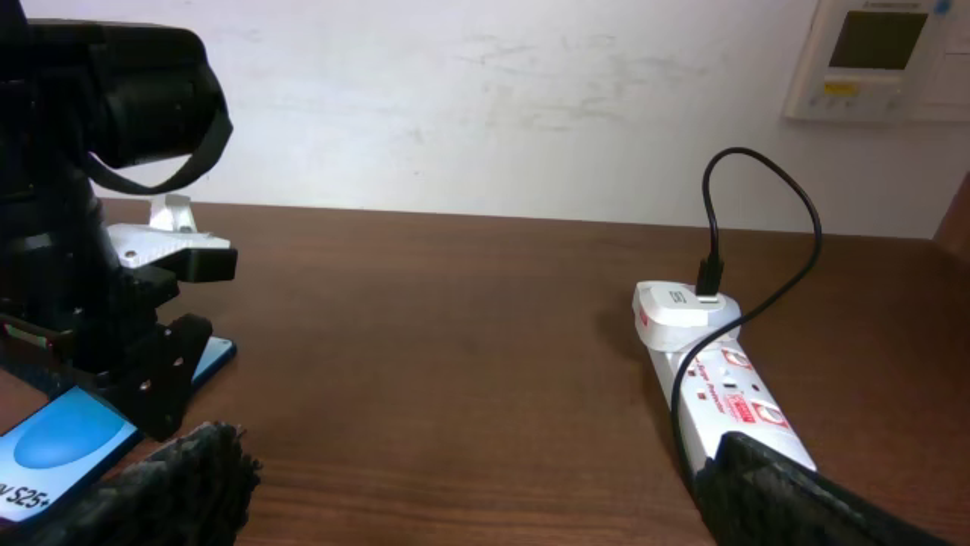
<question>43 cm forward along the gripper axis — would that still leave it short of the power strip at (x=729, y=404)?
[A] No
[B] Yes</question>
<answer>A</answer>
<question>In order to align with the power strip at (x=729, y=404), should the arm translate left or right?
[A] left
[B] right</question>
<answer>B</answer>
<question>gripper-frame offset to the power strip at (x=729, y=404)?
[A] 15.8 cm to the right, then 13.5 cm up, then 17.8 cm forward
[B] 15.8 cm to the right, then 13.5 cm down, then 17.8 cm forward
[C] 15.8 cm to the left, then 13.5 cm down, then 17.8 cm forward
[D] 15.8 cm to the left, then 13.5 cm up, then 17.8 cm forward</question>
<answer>B</answer>
